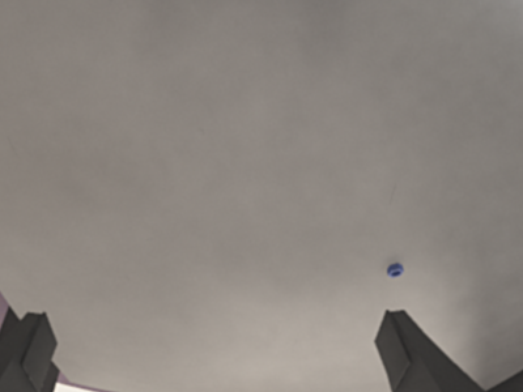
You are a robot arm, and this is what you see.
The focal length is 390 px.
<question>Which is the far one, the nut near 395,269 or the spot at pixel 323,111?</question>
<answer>the nut near 395,269</answer>
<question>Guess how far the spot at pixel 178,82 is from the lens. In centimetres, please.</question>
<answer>about 14.8 cm</answer>
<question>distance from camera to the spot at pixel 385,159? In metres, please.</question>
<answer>about 0.179 m</answer>
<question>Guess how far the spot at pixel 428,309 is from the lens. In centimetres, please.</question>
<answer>about 30.1 cm</answer>
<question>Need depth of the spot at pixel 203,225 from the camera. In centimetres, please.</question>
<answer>about 21.4 cm</answer>
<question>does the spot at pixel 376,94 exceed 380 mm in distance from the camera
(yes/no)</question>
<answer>no</answer>
